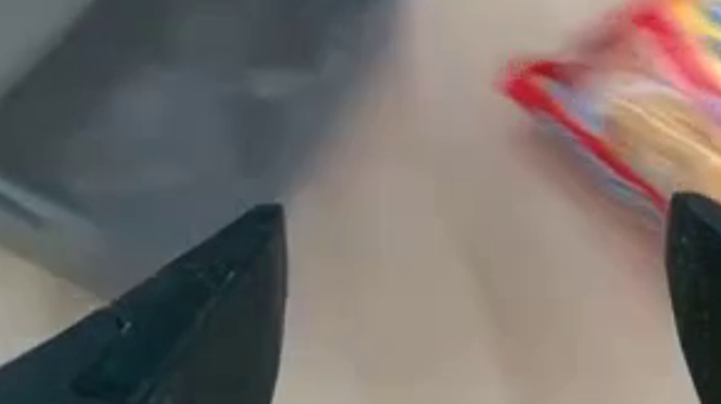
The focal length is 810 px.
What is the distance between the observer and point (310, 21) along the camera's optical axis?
1.123 feet

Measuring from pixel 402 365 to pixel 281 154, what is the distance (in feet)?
0.301

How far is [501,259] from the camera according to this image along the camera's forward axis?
0.937 ft

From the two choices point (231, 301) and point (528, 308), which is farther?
point (528, 308)

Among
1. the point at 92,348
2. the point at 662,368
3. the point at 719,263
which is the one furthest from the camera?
the point at 662,368

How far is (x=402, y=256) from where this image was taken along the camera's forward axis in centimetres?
28.5

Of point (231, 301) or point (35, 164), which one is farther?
point (35, 164)

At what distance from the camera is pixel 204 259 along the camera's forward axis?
0.295ft

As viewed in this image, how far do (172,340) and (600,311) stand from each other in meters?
0.228

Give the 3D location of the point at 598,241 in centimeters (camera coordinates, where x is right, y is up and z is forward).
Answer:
(8.6, -1.4, 29.0)

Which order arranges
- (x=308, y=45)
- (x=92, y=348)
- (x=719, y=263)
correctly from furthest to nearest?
(x=308, y=45) > (x=719, y=263) > (x=92, y=348)

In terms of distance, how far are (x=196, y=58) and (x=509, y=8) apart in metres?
0.137

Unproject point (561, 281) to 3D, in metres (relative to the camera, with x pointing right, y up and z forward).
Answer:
(0.070, -0.027, 0.281)

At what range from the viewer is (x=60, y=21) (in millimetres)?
338

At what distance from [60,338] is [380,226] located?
22.1cm

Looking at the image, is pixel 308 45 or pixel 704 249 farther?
pixel 308 45

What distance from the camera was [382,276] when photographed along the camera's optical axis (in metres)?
0.281

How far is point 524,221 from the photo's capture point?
29.4 cm

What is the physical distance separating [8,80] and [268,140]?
0.350 feet

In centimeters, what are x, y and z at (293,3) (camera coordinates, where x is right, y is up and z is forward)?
(-2.9, 8.6, 34.7)

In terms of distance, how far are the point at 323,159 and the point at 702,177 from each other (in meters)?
0.134

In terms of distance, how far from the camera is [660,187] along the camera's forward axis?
27.1 centimetres

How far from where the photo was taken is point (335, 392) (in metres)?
0.258
